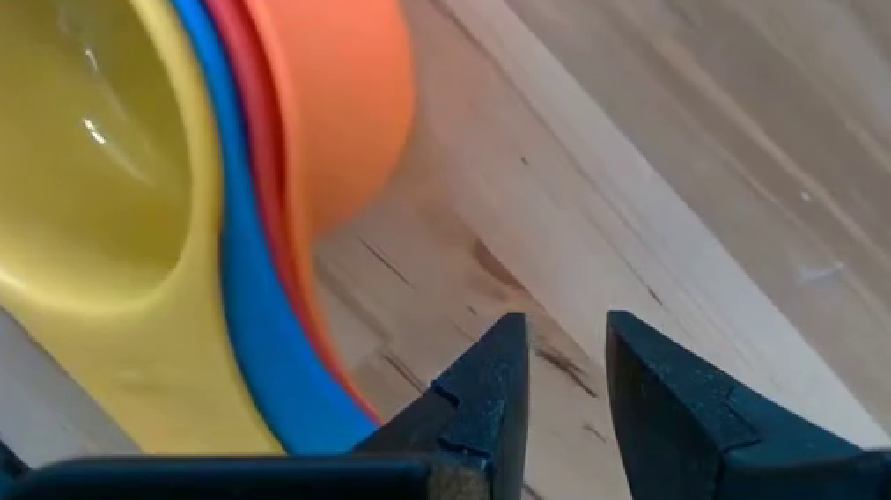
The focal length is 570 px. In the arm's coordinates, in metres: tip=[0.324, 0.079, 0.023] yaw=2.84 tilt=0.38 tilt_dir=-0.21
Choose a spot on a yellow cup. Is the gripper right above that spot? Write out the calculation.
Yellow cup: pixel (81, 164)
Going straight down, the gripper lands at: (611, 269)
Error right in the picture ≈ -0.098 m
Error up in the picture ≈ 0.029 m
Picture right, in the arm's axes = (cos(yaw), sin(yaw)) = (cos(2.84), sin(2.84)) = (-0.955, 0.297)
Picture up, in the arm's axes = (-sin(yaw), cos(yaw)) = (-0.297, -0.955)
Move = error right × picture right + error up × picture up = -0.098 × (-0.955, 0.297) + 0.029 × (-0.297, -0.955) = (0.085, -0.057) m
New position = tip + move = (0.324, 0.079) + (0.085, -0.057) = (0.409, 0.022) m
Length of the move = √(0.085² + (-0.057)²) = 0.102 m
Lined up (within 0.02 m)? 0.102 ≥ 0.02, so no
